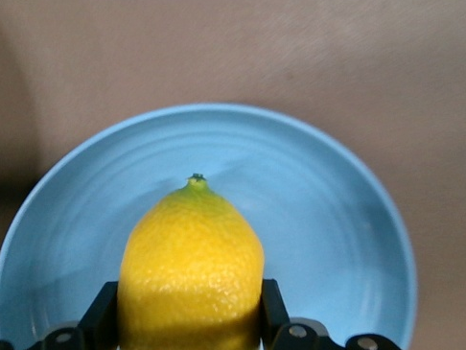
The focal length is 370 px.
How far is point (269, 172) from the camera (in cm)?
17.8
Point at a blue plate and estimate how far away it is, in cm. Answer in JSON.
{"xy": [326, 222], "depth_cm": 18.4}
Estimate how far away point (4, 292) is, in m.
0.163
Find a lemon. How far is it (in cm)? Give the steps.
Position in the image: (192, 264)
Opposite edges: (119, 281), (261, 281)
Span in pixels = 261 - 119 = 142 px
Physical span: about 5.1 cm
Distance from the camera = focal length * physical span / span in pixels = 370 * 5.1 / 142 = 13.3 cm
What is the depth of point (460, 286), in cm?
20.7
